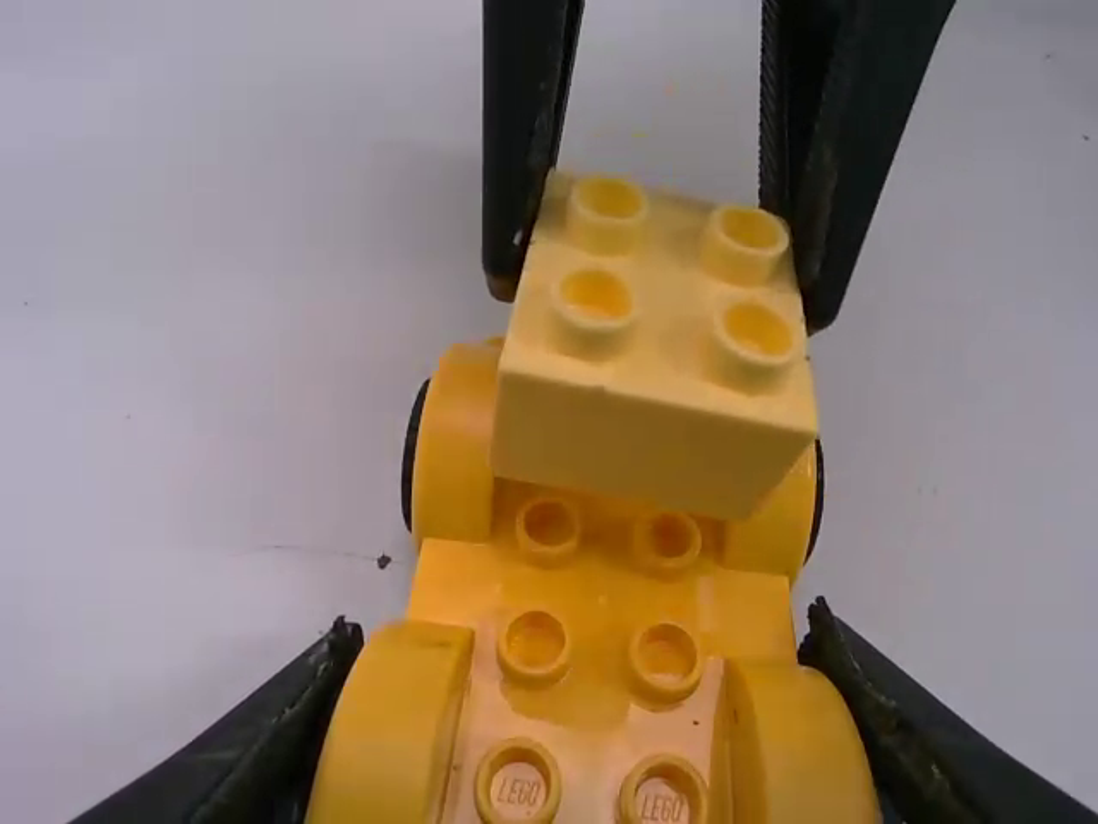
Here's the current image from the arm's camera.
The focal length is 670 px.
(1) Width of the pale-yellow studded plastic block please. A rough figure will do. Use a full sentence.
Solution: The breadth of the pale-yellow studded plastic block is about 0.03m.
